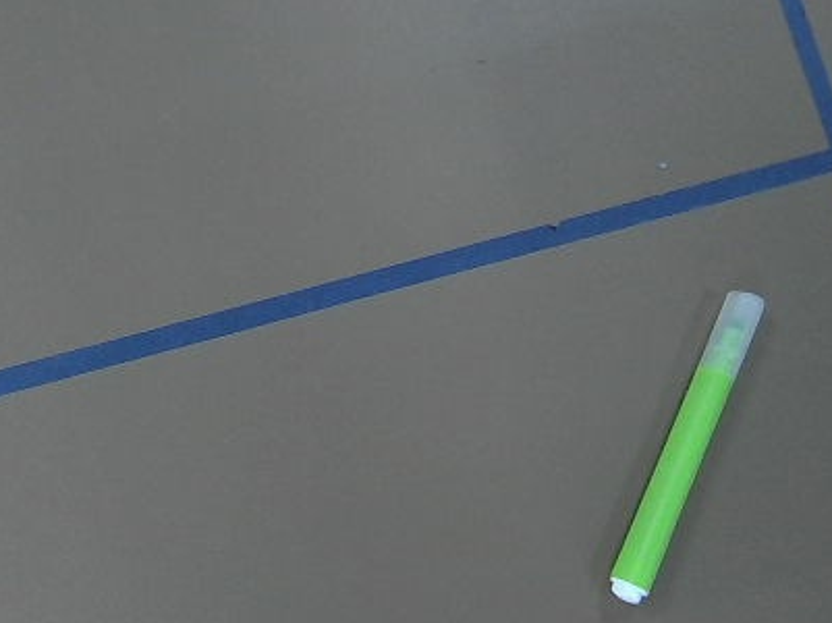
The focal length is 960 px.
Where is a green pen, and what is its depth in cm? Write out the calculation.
Location: (635, 572)
Edge pixels: (623, 601), (747, 293)
Span in pixels = sqrt((747 - 623)^2 + (601 - 293)^2) = 332 px
Actual span ≈ 13.6 cm
Distance = focal length * actual span / span in pixels = 960 * 13.6 / 332 = 39.3 cm
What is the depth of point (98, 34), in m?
0.402
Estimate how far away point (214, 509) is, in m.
0.382
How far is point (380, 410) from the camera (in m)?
0.391
